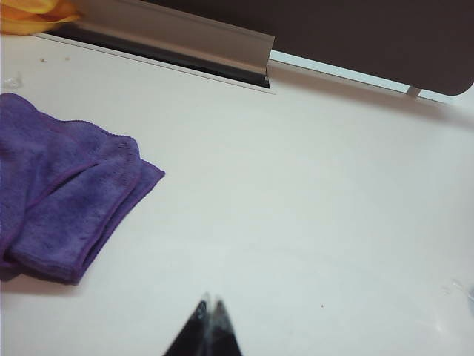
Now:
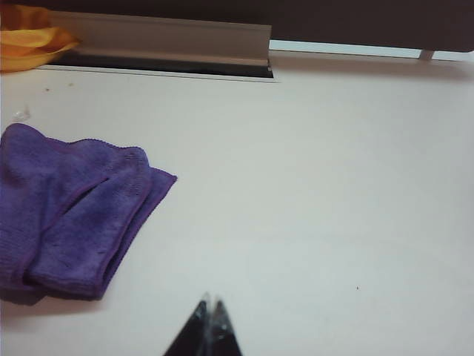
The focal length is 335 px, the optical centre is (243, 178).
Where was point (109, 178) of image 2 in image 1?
[98, 164]
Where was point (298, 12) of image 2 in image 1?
[303, 28]
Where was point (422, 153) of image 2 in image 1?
[396, 186]
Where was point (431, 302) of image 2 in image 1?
[385, 328]
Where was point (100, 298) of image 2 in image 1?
[76, 283]
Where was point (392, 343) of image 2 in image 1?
out of view
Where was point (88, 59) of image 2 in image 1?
[87, 35]
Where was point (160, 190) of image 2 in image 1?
[147, 183]
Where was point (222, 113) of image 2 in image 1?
[216, 115]
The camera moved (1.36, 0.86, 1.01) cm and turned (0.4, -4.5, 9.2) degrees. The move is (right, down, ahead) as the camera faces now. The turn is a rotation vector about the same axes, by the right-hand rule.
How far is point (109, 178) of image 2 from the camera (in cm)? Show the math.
Match in image 1: (98, 164)
Lens distortion: small
With the camera's turn undone = (98, 164) rotated by (-0.4, 4.5, -9.2) degrees = (128, 187)
Disparity in x = 128 - 109 = 19 px
Pixels from centre = 128 - 243 = -115 px
Depth = (focal length * move right - pixels from centre * move ahead) / disparity = (335 * 1.36 - (-115) * 1.01) / 19 = (455.6 - (-116.15)) / 19 = 571.75 / 19 = 30.1 cm
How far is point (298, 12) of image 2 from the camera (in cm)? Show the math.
Match in image 1: (303, 28)
Lens distortion: small
With the camera's turn undone = (303, 28) rotated by (-0.4, 4.5, -9.2) degrees = (305, 19)
Disparity in x = 305 - 298 = 7 px, too small to triangulate
Depth by eye ~ 59.0 cm
